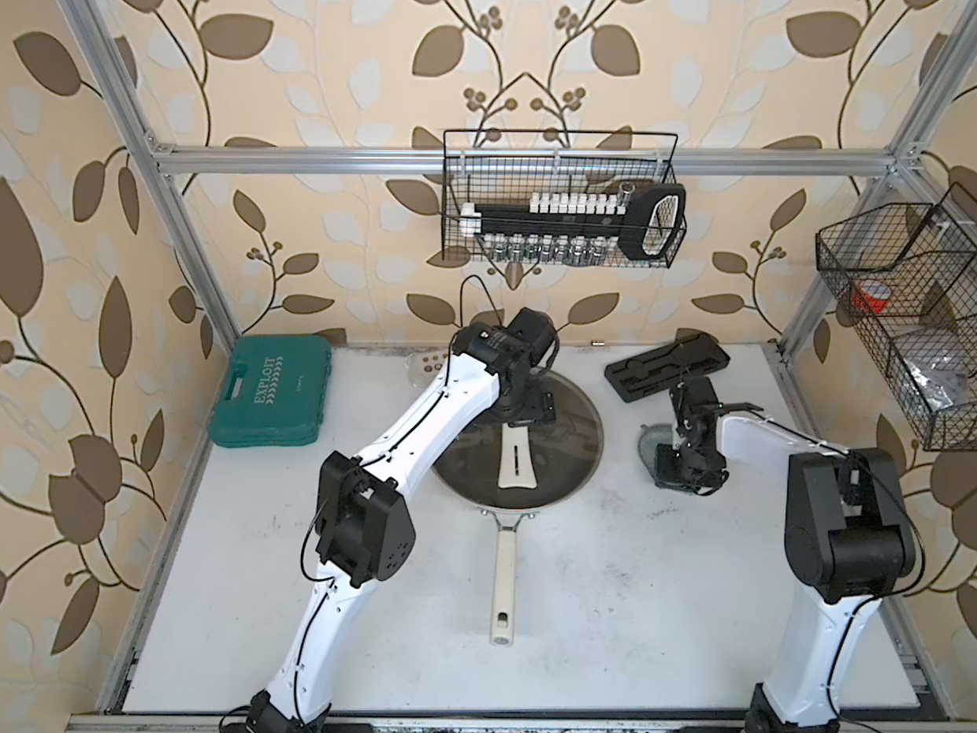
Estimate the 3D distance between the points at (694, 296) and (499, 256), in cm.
47.6
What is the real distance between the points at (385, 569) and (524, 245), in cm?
52.5
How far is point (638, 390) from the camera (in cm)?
112.9
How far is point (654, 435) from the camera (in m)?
1.065
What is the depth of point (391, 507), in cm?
54.7
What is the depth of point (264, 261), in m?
1.103
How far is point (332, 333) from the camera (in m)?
1.256
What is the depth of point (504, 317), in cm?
121.1
